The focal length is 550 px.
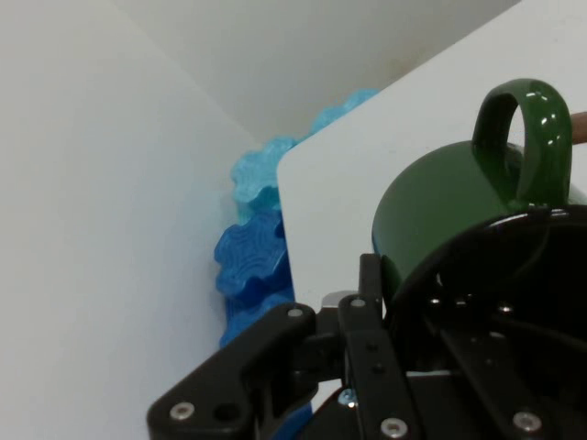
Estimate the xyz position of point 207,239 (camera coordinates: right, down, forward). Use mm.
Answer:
(-130, 31, 836)

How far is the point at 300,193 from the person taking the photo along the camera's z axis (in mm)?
706

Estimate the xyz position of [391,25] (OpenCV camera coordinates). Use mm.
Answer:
(184, -368, 1057)

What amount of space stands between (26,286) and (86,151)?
0.236 meters

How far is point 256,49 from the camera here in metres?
1.081

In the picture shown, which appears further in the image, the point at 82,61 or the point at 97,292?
the point at 82,61

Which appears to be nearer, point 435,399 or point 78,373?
point 435,399

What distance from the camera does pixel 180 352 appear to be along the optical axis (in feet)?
2.151

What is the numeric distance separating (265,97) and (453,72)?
568 millimetres

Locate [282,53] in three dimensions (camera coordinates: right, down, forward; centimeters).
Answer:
(-2.3, -32.5, 109.0)

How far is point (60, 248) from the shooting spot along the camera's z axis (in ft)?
1.926

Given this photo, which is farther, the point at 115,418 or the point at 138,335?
the point at 138,335

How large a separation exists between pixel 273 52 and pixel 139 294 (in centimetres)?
61.7

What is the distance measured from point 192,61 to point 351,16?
12.48 inches

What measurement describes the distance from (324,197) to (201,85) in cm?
55.2

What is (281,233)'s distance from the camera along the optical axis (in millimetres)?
738

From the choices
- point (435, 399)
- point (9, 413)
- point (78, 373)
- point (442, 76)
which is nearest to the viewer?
point (435, 399)

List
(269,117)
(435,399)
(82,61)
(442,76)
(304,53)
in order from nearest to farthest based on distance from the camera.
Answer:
1. (435,399)
2. (442,76)
3. (82,61)
4. (304,53)
5. (269,117)

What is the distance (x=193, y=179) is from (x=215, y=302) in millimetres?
230

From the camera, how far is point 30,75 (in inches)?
27.18

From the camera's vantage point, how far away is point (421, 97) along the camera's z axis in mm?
666

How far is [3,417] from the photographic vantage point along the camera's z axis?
0.443 metres

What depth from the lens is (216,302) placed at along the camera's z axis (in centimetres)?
76.6
